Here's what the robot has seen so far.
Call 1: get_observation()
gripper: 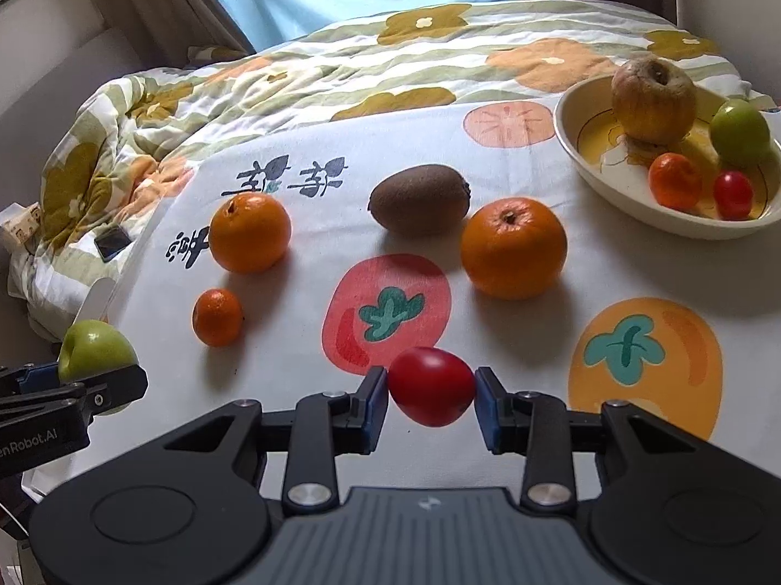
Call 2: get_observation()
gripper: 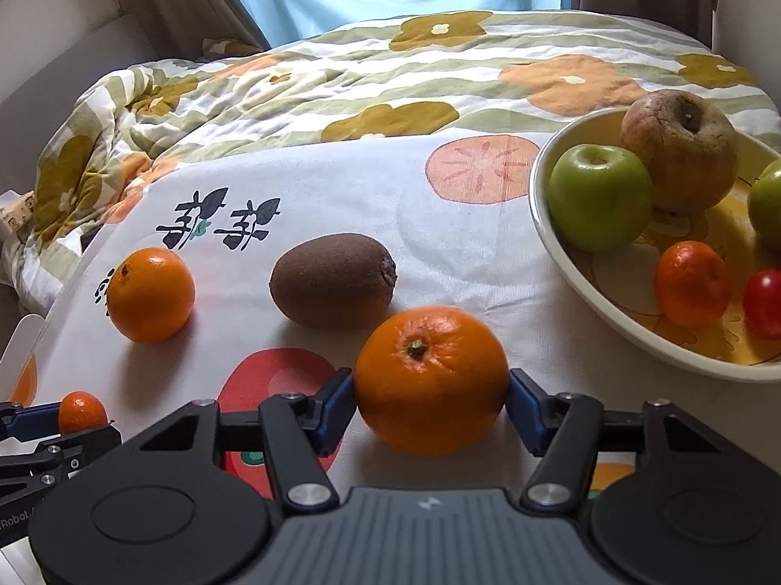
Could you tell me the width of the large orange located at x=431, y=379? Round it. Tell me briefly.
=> Best guess: 5 cm.
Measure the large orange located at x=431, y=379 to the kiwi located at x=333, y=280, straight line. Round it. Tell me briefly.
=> Straight line: 9 cm.
